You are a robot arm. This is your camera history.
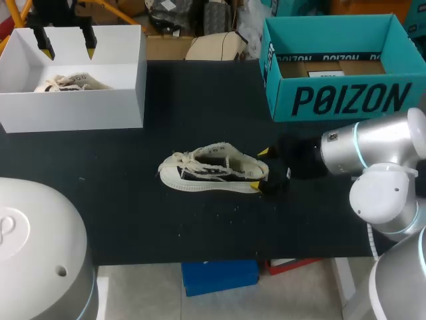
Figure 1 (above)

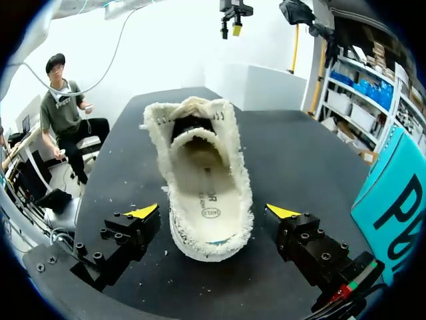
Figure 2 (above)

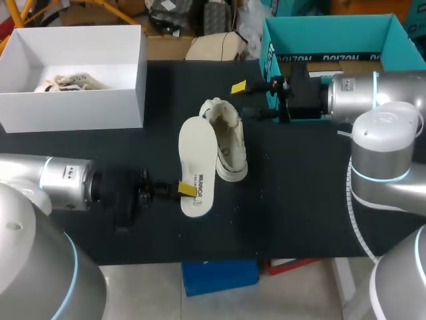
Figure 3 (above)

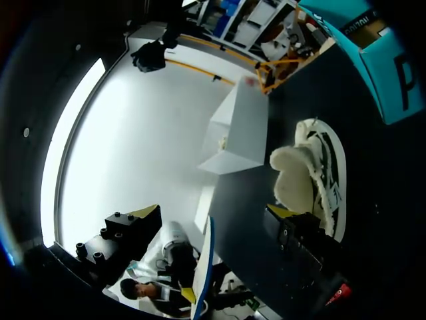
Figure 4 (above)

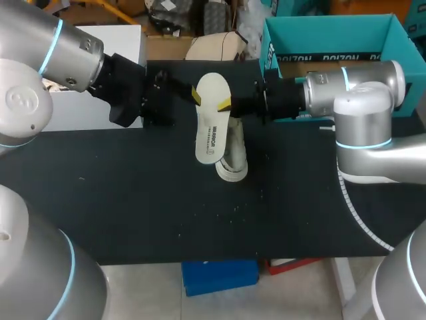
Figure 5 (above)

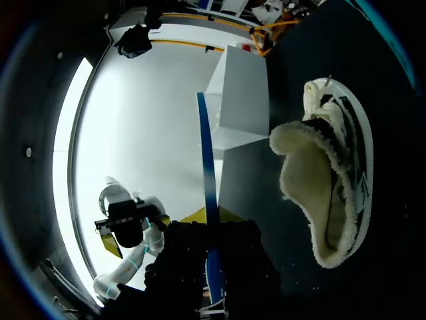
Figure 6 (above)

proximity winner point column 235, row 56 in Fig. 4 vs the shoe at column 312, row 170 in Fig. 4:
the shoe at column 312, row 170 in Fig. 4
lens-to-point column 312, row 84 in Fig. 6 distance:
0.124 metres
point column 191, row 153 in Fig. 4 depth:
1.626 metres
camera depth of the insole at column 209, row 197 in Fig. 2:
0.142 metres
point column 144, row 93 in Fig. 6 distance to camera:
1.406 metres
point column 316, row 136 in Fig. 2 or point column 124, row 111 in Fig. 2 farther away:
point column 124, row 111 in Fig. 2
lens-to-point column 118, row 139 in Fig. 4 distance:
1.391 metres
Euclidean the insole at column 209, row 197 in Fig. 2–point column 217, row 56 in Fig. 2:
1.561 metres
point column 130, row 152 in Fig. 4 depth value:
1.420 metres
